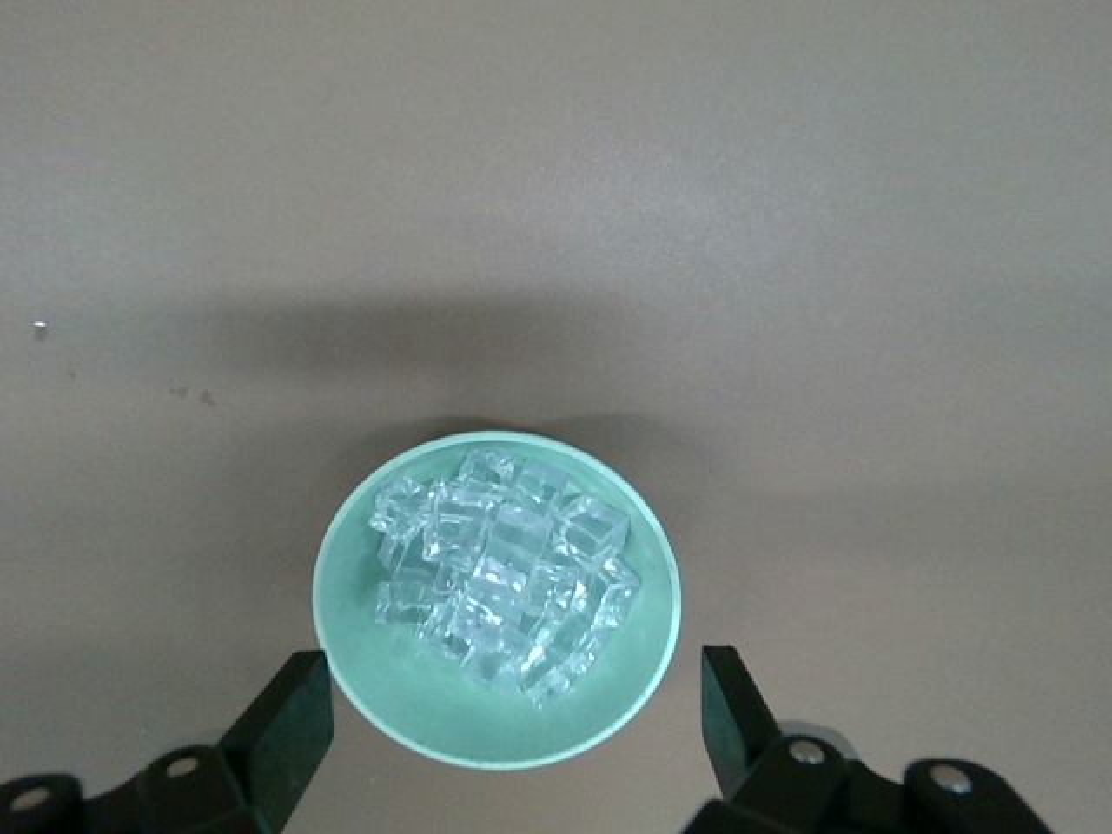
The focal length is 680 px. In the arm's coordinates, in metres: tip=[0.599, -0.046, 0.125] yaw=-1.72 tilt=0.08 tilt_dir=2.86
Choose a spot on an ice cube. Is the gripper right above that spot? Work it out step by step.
Ice cube: at (539, 485)
Going straight down, the gripper lands at: (533, 517)
Error right in the image ≈ 0.003 m
Error up in the image ≈ 0.014 m
Image right, in the arm's axes = (cos(yaw), sin(yaw)) = (cos(-1.72), sin(-1.72)) = (-0.149, -0.989)
Image up, in the arm's axes = (-sin(yaw), cos(yaw)) = (0.989, -0.149)
Move = error right × image right + error up × image up = 0.003 × (-0.149, -0.989) + 0.014 × (0.989, -0.149) = (0.013, -0.005) m
Target = tip + move = (0.599, -0.046) + (0.013, -0.005) = (0.612, -0.051) m
Distance to move = √(0.013² + (-0.005)²) = 0.014 m
Lined up (within 0.02 m)? 0.014 < 0.02, so yes
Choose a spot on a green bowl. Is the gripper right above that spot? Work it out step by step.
Green bowl: at (414, 694)
Going straight down, the gripper lands at: (533, 517)
Error right in the image ≈ -0.051 m
Error up in the image ≈ -0.074 m
Image right, in the arm's axes = (cos(yaw), sin(yaw)) = (cos(-1.72), sin(-1.72)) = (-0.149, -0.989)
Image up, in the arm's axes = (-sin(yaw), cos(yaw)) = (0.989, -0.149)
Move = error right × image right + error up × image up = -0.051 × (-0.149, -0.989) + (-0.074) × (0.989, -0.149) = (-0.066, 0.061) m
Target = tip + move = (0.599, -0.046) + (-0.066, 0.061) = (0.533, 0.015) m
Distance to move = √((-0.066)² + 0.061²) = 0.090 m
Lined up (within 0.02 m)? 0.090 ≥ 0.02, so no
